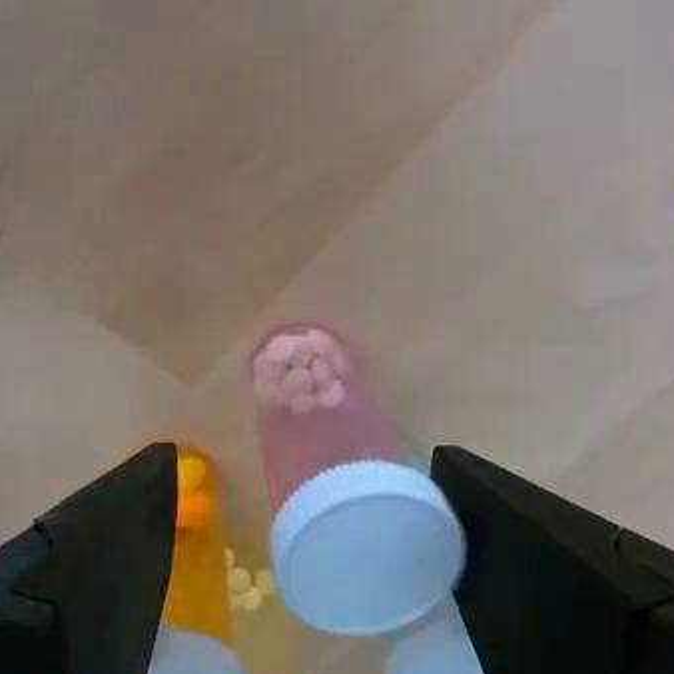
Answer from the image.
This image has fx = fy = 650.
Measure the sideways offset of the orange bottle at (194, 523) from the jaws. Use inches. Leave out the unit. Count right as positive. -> -1.0
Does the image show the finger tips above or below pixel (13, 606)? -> above
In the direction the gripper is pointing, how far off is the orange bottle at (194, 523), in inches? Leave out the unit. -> 1.2
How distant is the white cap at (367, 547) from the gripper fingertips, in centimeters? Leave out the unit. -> 2.4
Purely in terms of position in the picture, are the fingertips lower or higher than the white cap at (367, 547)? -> higher
